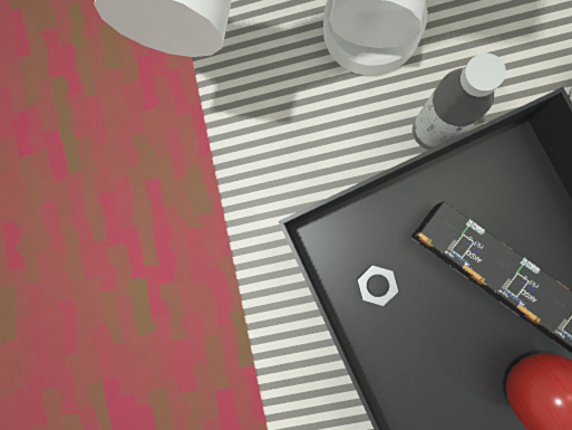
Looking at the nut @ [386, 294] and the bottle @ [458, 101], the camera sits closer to the bottle.
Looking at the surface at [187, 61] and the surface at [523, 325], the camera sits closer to the surface at [523, 325].
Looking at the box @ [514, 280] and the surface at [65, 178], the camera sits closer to the box @ [514, 280].
